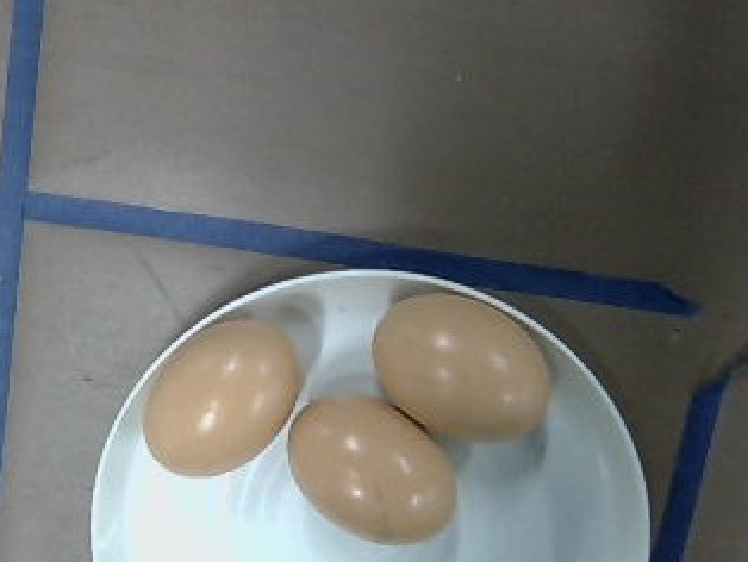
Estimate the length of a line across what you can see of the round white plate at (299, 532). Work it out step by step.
True span ≈ 18.1 cm
Opposite edges: (91, 532), (649, 532)
Apparent span = 649 - 91 = 558 px
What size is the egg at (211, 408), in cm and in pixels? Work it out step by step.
True span ≈ 5.5 cm
Opposite edges: (159, 461), (285, 335)
Apparent span = sqrt((285 - 159)^2 + (461 - 335)^2) = 178 px
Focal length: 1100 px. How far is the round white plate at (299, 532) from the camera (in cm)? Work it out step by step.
Depth = focal length * true span / apparent span = 1100 * 18.1 / 558 = 35.7 cm
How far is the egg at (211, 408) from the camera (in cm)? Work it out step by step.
Depth = focal length * true span / apparent span = 1100 * 5.5 / 178 = 34.0 cm
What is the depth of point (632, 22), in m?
0.34
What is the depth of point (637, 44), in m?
0.34
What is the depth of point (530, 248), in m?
0.36
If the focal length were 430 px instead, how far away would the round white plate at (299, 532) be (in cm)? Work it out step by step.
Depth = focal length * true span / apparent span = 430 * 18.1 / 558 = 13.9 cm
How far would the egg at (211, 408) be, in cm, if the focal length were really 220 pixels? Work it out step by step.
Depth = focal length * true span / apparent span = 220 * 5.5 / 178 = 6.8 cm
